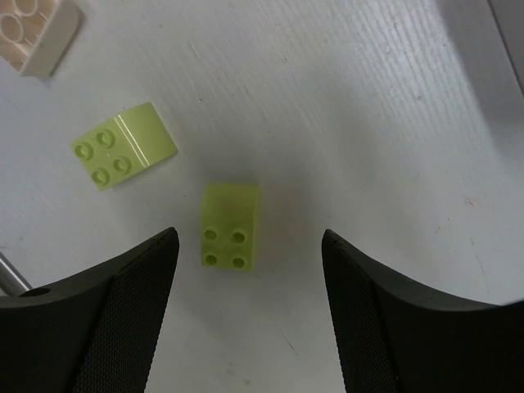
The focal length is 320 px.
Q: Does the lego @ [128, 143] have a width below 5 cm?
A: Yes
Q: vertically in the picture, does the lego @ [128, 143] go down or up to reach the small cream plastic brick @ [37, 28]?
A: up
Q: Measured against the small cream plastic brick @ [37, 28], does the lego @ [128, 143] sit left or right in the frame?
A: right
